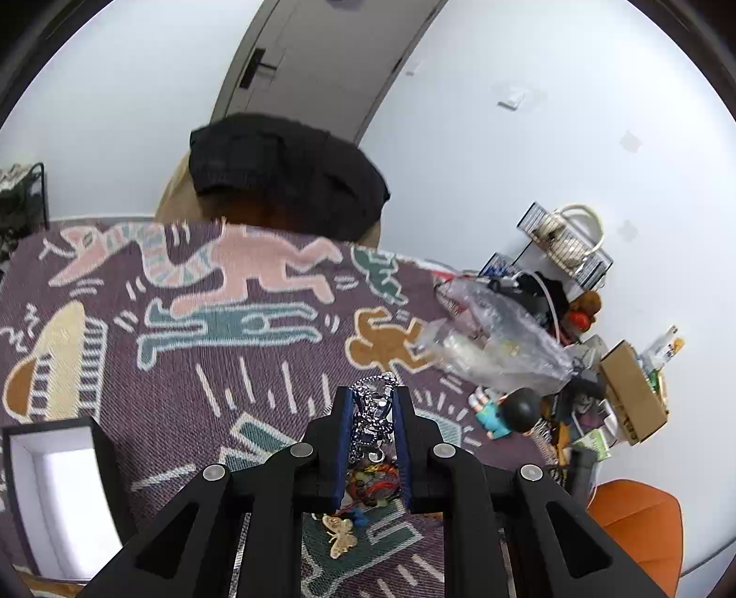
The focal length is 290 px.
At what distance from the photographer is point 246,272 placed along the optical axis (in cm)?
37.9

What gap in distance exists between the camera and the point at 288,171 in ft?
1.844

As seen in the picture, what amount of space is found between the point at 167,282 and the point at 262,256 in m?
0.145

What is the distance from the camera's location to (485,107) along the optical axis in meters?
0.909

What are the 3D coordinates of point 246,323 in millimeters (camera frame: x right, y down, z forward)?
(-143, 28, 319)

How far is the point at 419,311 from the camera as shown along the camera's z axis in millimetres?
511

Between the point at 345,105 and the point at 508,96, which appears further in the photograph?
the point at 345,105

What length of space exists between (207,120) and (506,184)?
1.412 metres

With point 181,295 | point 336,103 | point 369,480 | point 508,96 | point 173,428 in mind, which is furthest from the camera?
point 336,103

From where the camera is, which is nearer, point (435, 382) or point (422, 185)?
point (435, 382)

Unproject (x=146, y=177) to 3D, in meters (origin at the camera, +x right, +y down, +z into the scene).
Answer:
(-1.191, -0.683, 1.110)

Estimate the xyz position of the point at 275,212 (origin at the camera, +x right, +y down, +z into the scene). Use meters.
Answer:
(-0.200, -0.191, 0.584)

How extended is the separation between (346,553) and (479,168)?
1.159 meters

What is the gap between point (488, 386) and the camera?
37.8 centimetres

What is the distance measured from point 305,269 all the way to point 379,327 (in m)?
0.146

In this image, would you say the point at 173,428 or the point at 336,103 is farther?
the point at 336,103

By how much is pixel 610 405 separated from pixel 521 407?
0.312m

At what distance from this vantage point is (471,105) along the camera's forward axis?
0.964 m

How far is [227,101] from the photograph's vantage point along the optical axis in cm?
106.7

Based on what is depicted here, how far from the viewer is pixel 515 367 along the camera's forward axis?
14.92 inches

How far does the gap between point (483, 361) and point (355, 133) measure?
5.354ft

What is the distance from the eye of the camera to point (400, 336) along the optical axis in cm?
42.9

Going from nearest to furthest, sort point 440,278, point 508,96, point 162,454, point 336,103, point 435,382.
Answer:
point 162,454
point 435,382
point 440,278
point 508,96
point 336,103
